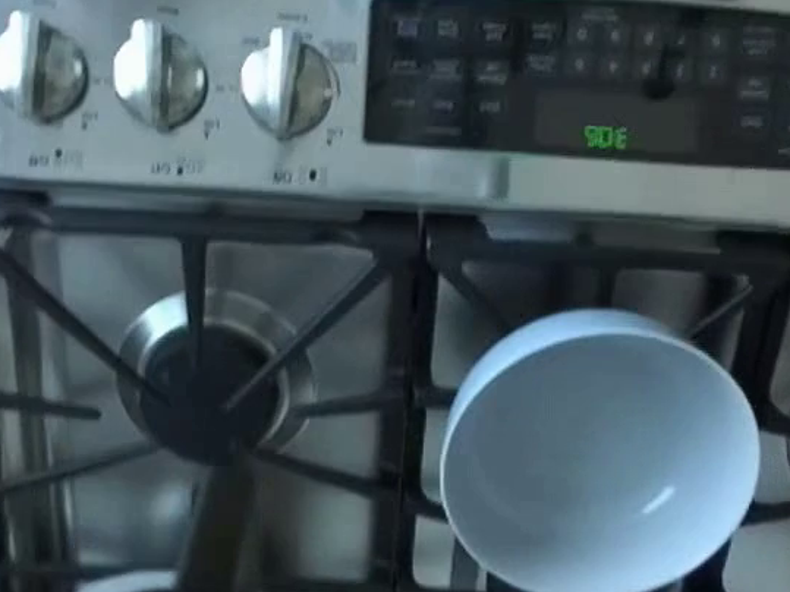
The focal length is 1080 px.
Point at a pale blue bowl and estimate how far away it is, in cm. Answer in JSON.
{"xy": [601, 462], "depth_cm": 60.8}
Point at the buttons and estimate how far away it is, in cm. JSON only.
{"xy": [758, 88], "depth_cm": 57.8}
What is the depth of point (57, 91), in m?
0.55
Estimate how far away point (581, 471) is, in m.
0.61
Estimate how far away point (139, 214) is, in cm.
57.5
